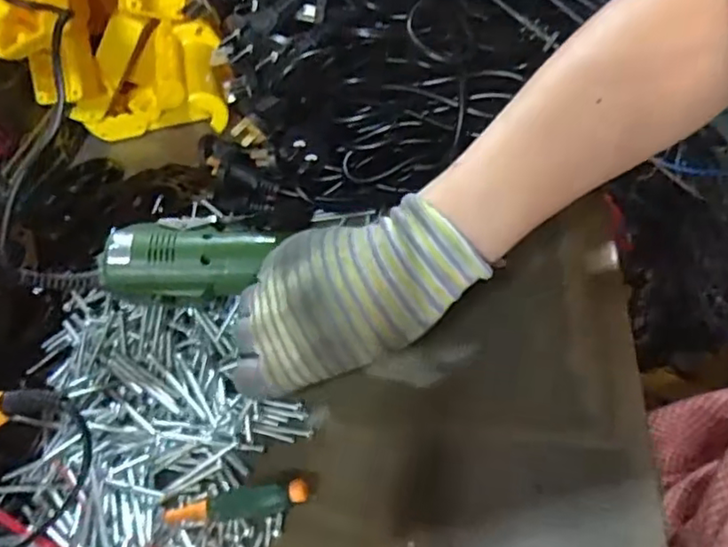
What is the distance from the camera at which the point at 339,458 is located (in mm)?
344

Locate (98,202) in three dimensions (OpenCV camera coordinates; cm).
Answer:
(-20.7, -5.5, 48.7)

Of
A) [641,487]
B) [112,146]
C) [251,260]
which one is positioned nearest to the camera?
[641,487]

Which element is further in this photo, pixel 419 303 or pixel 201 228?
pixel 201 228

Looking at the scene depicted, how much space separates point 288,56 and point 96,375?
22.5cm

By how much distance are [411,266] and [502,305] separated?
103mm

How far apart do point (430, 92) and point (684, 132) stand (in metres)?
0.154

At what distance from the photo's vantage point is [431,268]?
0.320m

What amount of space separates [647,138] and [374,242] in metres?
0.159

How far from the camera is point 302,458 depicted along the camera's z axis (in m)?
0.348

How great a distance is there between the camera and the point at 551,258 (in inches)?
16.34

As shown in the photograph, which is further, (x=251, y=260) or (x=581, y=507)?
(x=251, y=260)

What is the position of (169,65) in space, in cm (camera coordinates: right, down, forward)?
(-15.5, -16.6, 49.7)

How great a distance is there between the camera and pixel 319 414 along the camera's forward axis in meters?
0.363

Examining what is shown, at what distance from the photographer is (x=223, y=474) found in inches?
13.64

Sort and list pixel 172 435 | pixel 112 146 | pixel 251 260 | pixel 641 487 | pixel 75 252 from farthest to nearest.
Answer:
pixel 112 146 → pixel 75 252 → pixel 251 260 → pixel 172 435 → pixel 641 487

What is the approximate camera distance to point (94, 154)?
22.72 inches

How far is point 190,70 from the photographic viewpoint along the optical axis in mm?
454

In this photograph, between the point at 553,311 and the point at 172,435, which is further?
the point at 553,311

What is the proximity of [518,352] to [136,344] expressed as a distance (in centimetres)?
23.1

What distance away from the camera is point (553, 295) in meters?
0.394

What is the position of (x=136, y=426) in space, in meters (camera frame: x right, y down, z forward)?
(-0.130, 0.087, 0.356)

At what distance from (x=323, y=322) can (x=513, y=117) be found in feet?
0.482
